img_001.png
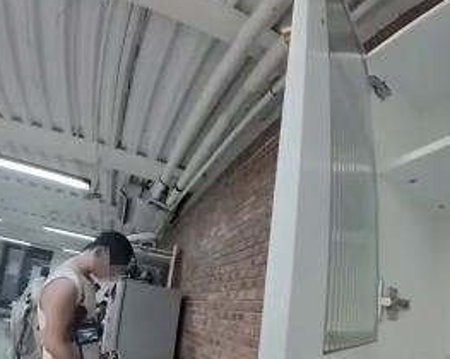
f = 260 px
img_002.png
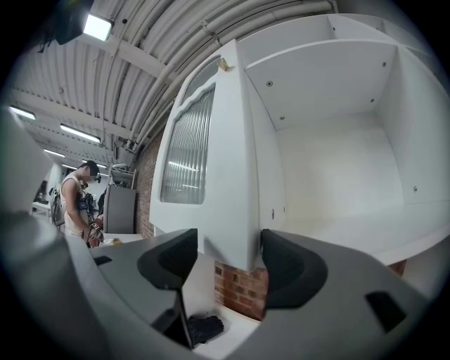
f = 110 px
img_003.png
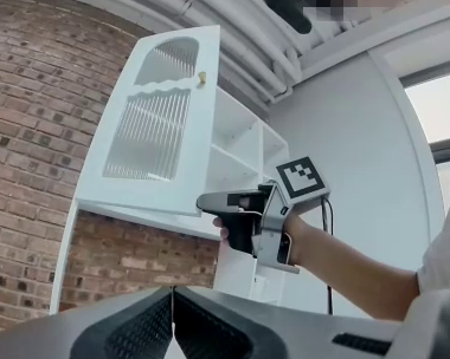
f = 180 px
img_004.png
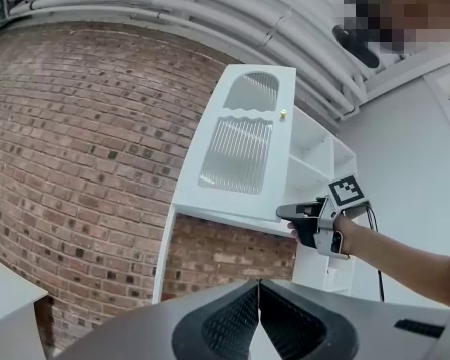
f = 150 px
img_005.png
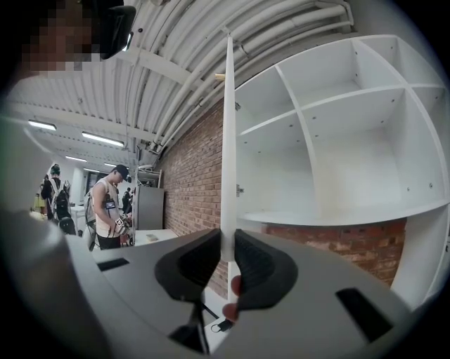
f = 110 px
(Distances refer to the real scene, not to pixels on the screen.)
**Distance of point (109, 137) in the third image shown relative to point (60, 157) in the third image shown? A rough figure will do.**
0.4 meters.

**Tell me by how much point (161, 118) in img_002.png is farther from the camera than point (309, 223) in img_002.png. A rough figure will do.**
1.1 meters.

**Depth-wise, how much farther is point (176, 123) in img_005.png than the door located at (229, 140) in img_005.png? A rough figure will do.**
1.4 meters.

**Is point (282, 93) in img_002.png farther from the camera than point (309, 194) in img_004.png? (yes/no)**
No.

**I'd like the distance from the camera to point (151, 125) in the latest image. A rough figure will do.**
2.1 meters.

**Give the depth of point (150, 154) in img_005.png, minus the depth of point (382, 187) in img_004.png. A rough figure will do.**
2.1 meters.

